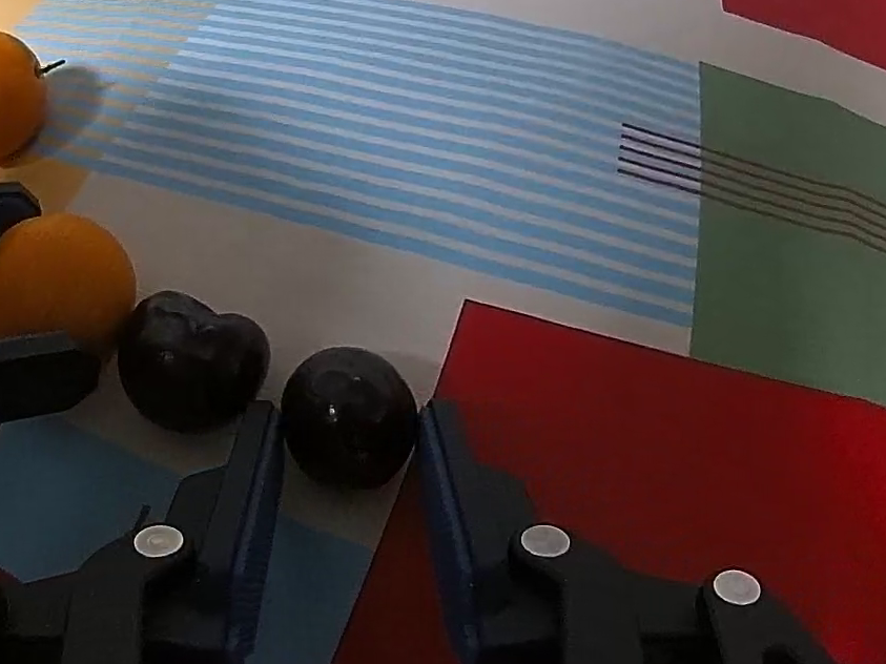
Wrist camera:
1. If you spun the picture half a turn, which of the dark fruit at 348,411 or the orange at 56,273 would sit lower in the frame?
the orange
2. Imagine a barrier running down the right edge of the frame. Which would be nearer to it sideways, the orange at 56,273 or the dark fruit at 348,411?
the dark fruit
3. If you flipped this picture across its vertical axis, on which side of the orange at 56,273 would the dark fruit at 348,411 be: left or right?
left
